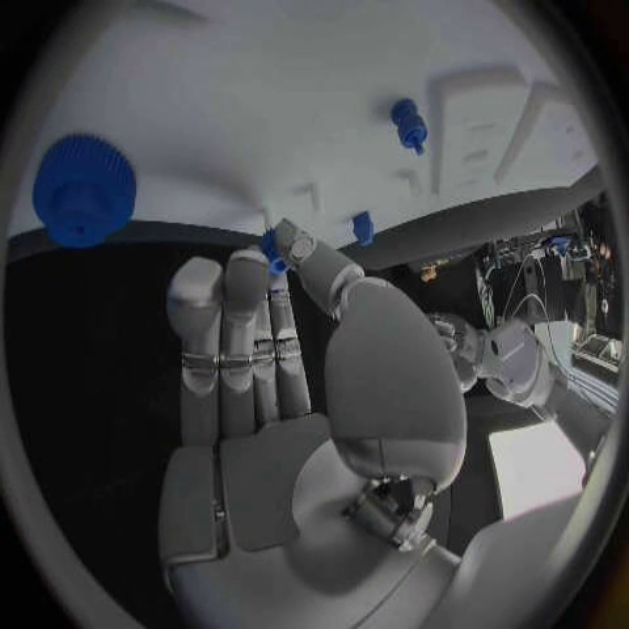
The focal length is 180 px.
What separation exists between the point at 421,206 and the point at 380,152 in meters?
0.11

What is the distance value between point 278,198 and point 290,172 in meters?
0.03

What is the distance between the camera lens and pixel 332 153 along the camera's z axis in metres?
0.09

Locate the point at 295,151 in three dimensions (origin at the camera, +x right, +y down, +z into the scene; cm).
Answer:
(-0.8, -7.2, 8.3)

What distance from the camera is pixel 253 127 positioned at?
0.205ft

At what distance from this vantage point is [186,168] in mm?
69

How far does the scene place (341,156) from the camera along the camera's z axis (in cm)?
9.1

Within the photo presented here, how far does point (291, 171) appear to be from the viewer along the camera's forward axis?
97 millimetres

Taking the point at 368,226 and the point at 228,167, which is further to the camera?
the point at 368,226

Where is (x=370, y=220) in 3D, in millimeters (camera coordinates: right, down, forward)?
(62, -77, 167)

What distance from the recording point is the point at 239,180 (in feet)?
0.31

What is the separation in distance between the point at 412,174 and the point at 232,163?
129 millimetres

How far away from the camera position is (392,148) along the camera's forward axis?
8.5 cm

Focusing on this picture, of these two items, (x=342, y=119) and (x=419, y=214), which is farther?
(x=419, y=214)

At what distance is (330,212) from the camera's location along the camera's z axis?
16.0 cm

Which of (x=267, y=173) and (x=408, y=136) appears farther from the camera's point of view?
(x=267, y=173)

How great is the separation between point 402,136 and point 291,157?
0.199 ft
